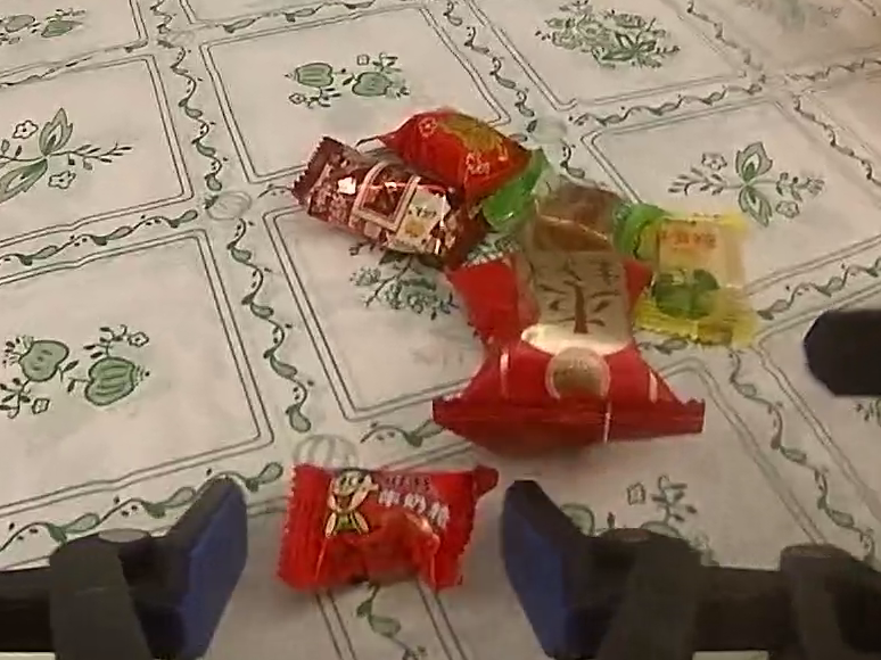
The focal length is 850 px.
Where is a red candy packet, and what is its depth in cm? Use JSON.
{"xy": [354, 525], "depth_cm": 15.1}
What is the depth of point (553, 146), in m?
0.254
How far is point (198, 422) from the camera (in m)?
0.186
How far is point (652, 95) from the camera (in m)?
0.273
